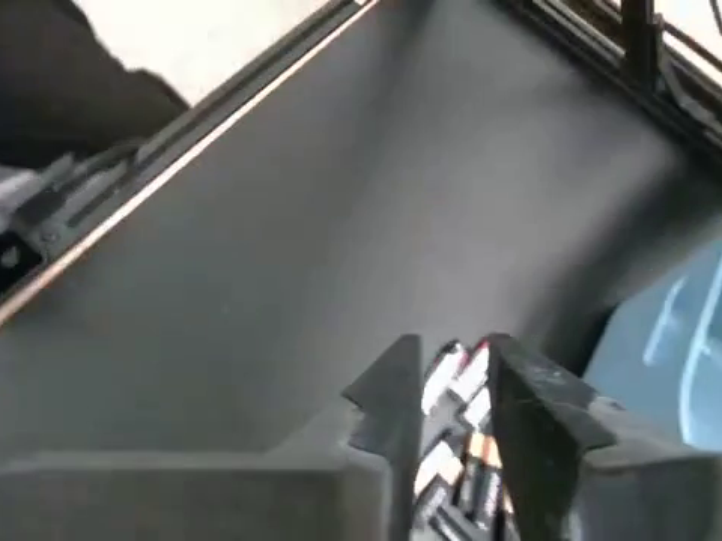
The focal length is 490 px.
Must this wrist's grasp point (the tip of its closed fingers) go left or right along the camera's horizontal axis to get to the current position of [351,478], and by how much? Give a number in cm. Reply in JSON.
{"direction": "left", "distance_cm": 2.1}

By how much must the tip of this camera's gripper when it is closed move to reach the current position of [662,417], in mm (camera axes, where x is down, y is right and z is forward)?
(44, 110, 91)

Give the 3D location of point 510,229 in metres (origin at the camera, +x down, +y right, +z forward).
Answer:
(-0.030, 0.109, 0.346)

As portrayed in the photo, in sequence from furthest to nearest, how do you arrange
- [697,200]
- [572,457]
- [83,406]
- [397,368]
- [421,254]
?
[697,200]
[421,254]
[83,406]
[397,368]
[572,457]

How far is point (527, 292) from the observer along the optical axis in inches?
12.97

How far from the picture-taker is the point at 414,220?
0.33m

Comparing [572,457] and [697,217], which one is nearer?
[572,457]

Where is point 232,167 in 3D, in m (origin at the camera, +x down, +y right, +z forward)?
(-0.066, -0.081, 0.321)

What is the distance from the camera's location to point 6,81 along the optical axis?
12.25 inches

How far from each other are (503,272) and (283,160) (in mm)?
167

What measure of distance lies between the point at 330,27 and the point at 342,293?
22.2 centimetres

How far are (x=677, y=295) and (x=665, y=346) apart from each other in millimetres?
37

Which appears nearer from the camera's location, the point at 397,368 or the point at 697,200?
the point at 397,368

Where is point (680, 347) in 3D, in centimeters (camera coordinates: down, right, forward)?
(3.6, 15.0, 21.5)

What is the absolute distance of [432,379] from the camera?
8.0 cm

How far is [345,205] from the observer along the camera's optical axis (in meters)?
0.33

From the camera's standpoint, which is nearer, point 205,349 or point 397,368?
point 397,368

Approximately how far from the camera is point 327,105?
354 millimetres

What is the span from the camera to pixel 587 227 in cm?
36.1

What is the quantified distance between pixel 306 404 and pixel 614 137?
33.8 cm

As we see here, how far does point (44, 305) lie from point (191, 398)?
0.09m

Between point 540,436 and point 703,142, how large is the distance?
1.586 ft

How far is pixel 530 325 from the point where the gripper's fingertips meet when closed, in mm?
234

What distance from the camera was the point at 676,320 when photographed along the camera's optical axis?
0.23 m

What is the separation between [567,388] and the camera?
0.236 ft

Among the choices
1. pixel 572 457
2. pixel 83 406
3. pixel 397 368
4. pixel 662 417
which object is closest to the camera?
pixel 572 457

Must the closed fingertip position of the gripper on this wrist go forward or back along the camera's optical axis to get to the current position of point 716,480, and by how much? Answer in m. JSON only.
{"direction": "back", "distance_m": 0.075}
